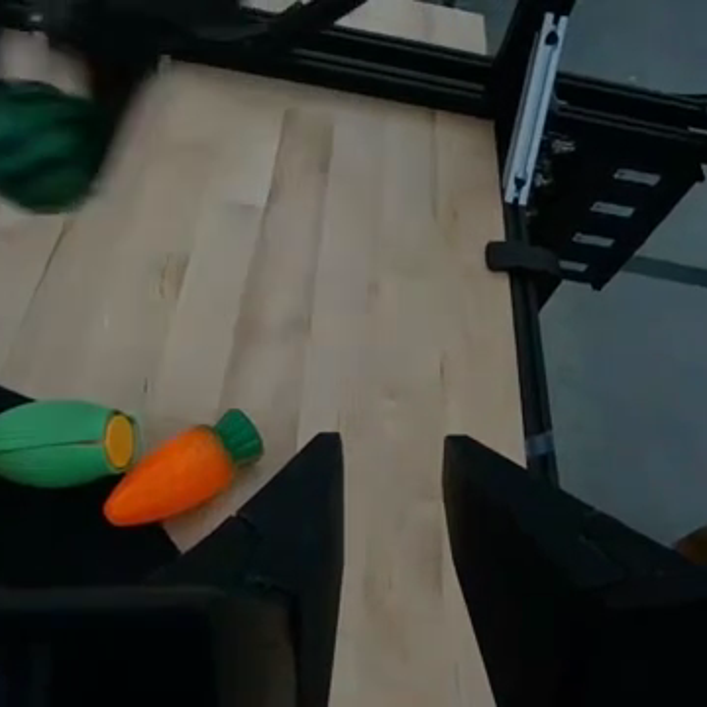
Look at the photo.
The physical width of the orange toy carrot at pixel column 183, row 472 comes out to 1.5 inches.
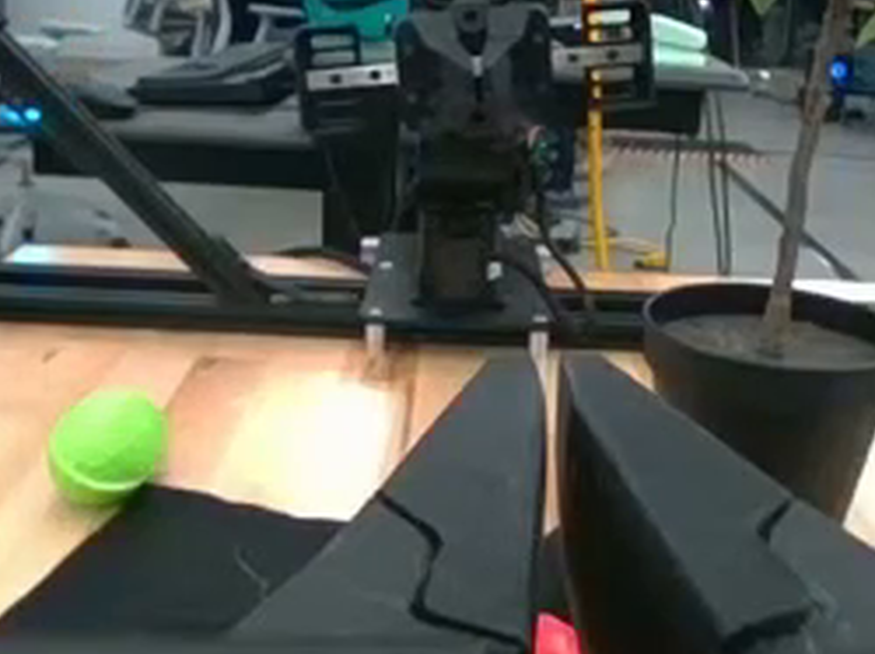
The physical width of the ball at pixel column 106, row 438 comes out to 1.9 inches.
